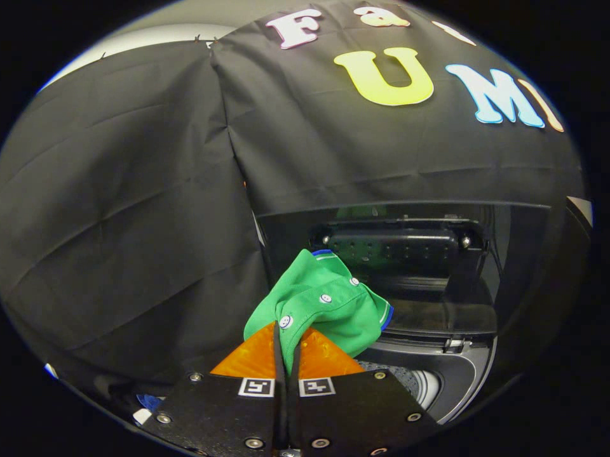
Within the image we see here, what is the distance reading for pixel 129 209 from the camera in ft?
1.459

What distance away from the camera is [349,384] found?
0.193ft

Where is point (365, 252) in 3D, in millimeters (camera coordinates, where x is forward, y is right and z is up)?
(247, 74, -34)

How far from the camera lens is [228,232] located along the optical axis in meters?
0.678

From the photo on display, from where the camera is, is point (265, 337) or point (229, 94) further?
point (229, 94)

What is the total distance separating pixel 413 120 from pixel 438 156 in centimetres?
15.7

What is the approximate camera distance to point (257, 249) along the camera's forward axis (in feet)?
2.477

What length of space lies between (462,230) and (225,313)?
746mm

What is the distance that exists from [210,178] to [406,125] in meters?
0.684

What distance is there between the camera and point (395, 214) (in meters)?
0.222

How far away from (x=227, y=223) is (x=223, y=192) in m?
0.122

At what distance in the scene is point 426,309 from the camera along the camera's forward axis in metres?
0.244

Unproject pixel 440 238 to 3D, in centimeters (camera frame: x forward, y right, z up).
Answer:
(19.1, 14.6, -1.1)

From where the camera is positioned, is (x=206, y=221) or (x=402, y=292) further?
(x=206, y=221)

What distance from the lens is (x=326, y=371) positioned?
0.076m

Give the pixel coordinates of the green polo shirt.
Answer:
[324, 304]

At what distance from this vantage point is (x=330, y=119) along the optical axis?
61.0 centimetres

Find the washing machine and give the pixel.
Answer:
(451,374)

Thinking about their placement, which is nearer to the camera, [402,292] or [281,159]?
[402,292]
